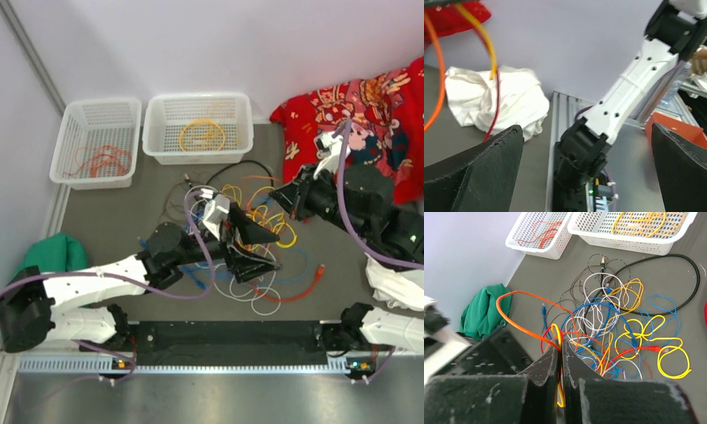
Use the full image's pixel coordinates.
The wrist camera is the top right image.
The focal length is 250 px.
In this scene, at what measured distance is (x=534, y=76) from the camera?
0.68m

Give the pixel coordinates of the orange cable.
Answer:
[441, 72]

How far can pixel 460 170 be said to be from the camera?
0.274 feet

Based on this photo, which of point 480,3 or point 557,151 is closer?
point 557,151

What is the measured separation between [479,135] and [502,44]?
0.27 m

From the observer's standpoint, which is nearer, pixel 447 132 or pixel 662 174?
pixel 662 174

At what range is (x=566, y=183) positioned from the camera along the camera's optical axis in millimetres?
473

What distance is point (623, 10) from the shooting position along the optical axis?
0.62 metres

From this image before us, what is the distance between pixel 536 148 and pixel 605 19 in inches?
14.64

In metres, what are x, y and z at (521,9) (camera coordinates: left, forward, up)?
(0.111, 0.627, 0.245)

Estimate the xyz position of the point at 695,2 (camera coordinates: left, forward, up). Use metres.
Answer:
(-0.187, 0.336, 0.149)

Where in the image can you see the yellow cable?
(490,46)

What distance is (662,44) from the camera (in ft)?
1.33

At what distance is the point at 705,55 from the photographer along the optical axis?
1.22 metres

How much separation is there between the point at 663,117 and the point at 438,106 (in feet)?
1.97

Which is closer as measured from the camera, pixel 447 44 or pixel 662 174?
pixel 662 174

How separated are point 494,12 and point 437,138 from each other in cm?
33.7

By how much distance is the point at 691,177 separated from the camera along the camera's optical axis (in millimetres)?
87

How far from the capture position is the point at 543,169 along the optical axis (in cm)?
52.1
